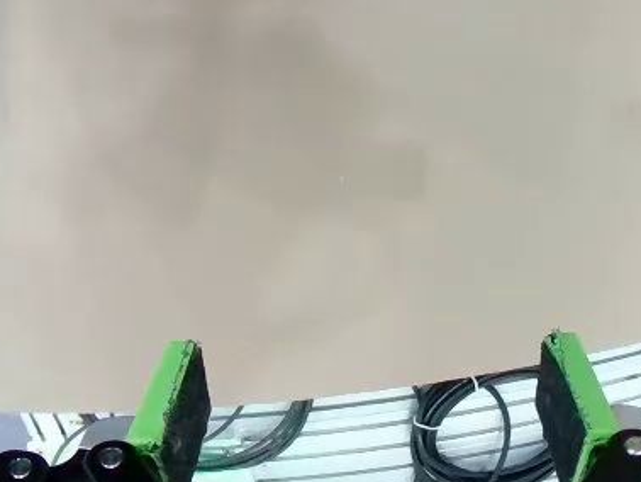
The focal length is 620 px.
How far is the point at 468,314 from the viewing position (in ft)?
1.161

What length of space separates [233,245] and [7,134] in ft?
0.475

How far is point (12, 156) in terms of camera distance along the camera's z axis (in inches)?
12.53

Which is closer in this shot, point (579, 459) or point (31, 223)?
point (579, 459)

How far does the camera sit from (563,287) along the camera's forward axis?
347 millimetres

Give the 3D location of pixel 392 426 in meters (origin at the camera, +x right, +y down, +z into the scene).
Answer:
(0.067, 0.179, 0.568)

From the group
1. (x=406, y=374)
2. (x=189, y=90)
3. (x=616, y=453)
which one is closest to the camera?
(x=616, y=453)

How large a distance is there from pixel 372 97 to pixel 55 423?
0.490 m

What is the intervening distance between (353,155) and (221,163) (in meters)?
0.070

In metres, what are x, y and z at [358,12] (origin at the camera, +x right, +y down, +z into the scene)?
(0.018, -0.112, 0.286)

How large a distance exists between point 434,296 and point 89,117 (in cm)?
21.7

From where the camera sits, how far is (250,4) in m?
0.285

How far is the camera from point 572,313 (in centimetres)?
35.4

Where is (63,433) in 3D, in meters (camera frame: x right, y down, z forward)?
(-0.268, 0.205, 0.584)

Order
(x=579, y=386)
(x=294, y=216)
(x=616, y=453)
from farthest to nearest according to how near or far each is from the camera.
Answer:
(x=294, y=216) → (x=579, y=386) → (x=616, y=453)

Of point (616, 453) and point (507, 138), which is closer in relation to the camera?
point (616, 453)

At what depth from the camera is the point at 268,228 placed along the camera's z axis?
1.092 ft

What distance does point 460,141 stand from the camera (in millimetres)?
312

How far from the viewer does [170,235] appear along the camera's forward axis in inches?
13.21

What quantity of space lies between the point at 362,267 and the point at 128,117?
151 millimetres

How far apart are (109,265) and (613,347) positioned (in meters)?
0.318

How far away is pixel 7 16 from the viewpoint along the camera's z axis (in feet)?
0.939

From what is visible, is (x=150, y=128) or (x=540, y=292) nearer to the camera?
(x=150, y=128)
